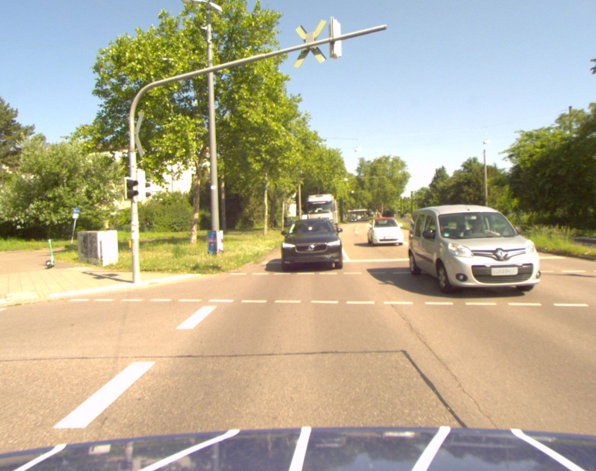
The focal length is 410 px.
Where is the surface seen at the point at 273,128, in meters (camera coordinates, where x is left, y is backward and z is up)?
(1.36, -22.36, 5.87)

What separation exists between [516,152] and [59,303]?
34.1 meters

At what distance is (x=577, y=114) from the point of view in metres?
32.0

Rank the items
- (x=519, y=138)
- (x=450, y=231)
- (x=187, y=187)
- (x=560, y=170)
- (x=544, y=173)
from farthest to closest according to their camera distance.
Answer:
(x=187, y=187) > (x=519, y=138) > (x=544, y=173) > (x=560, y=170) > (x=450, y=231)

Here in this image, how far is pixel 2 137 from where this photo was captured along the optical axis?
4390cm

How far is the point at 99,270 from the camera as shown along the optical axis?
53.4ft

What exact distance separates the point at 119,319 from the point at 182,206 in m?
44.9

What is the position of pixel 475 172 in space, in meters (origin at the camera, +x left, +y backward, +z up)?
(-28.47, -64.64, 10.03)

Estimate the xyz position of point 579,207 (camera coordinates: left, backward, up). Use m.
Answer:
(-22.93, -32.77, 2.30)

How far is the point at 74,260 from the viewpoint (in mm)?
20004

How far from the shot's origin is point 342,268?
1381 centimetres

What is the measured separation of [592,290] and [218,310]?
25.4ft

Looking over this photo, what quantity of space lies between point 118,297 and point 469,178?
2675 inches

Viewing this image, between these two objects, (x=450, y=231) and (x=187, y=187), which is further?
(x=187, y=187)

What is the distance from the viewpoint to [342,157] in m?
50.5

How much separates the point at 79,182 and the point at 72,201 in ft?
6.48

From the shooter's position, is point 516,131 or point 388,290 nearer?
point 388,290

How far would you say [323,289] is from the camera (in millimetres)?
9977

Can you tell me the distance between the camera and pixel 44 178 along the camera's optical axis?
106 feet

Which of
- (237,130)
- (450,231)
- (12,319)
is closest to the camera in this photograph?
(12,319)

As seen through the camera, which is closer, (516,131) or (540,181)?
(540,181)

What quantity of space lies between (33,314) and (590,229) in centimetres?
3530

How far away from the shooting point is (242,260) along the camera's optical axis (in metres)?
16.0
